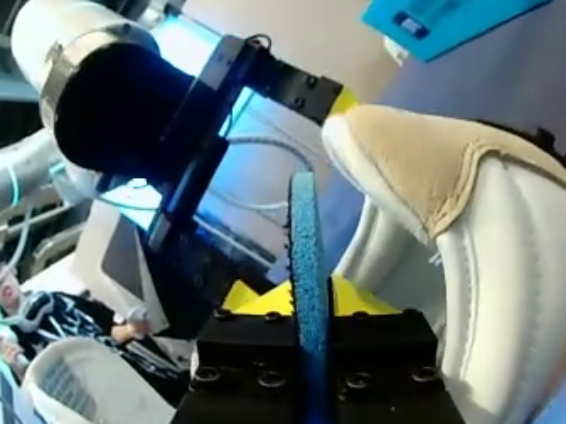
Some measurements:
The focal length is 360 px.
The surface at (364, 387) and the surface at (406, 280): which of them is farther from the lens? Answer: the surface at (406, 280)
The surface at (272, 236) and the surface at (484, 270): which of them is farther from the lens? Answer: the surface at (272, 236)
The surface at (413, 22) and the surface at (189, 236): which of them is farther from the lens? Answer: the surface at (413, 22)
Tell me how far into the scene the surface at (226, 172) sits, measured from the camera. Measure in cm. Answer: 197.2 centimeters
Now find how far the surface at (413, 22) is from the surface at (189, 236). Measure in cm. Answer: 43.7 centimeters
